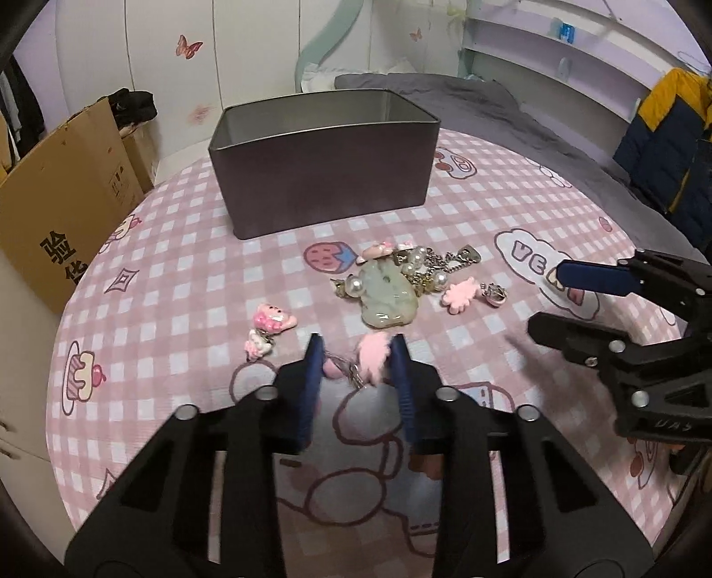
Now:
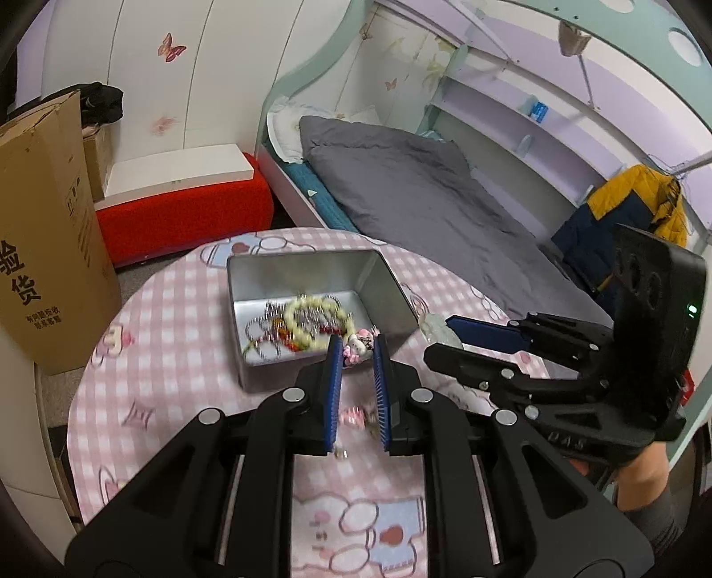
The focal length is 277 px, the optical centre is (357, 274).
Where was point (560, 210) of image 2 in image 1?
[613, 128]
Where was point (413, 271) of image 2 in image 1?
[454, 141]
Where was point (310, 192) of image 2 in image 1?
hidden
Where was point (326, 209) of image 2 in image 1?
hidden
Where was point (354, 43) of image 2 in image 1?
[367, 1]
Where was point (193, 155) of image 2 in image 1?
hidden
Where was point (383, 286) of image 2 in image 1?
[403, 119]
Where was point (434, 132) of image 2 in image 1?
[475, 75]
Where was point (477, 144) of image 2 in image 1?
[518, 78]
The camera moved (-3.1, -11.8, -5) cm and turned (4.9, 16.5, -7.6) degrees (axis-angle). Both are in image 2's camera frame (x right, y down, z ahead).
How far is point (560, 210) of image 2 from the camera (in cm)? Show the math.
Same point in image 1: (613, 128)
Lens distortion: too large to triangulate
Depth ~ 118.9 cm
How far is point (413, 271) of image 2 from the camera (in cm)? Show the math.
Same point in image 1: (454, 141)
Lens distortion: too large to triangulate
Depth ~ 37.4 cm
